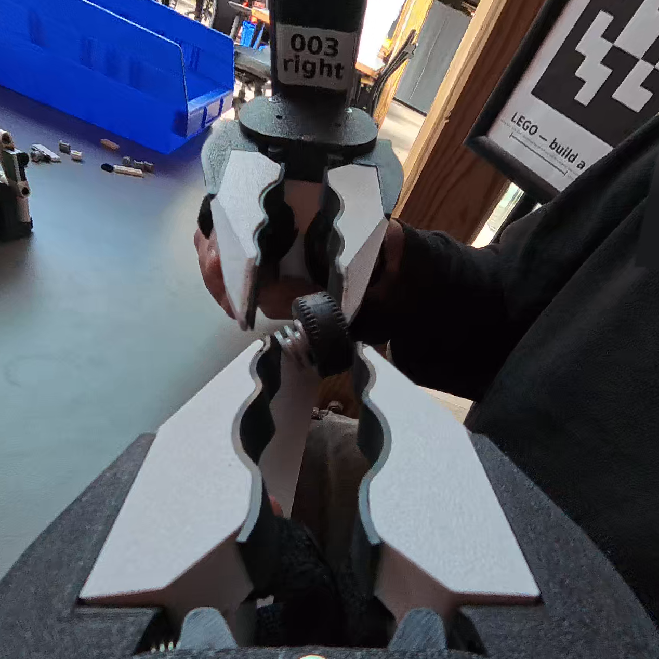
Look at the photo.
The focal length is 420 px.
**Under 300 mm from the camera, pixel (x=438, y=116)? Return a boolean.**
false

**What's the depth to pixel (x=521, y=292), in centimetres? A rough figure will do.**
around 35 cm

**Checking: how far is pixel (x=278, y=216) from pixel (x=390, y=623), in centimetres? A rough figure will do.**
around 20 cm

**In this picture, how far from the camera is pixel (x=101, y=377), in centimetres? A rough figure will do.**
around 22 cm

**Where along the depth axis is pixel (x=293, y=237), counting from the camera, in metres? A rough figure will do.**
around 0.24 m

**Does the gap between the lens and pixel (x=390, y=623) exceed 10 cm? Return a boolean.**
true

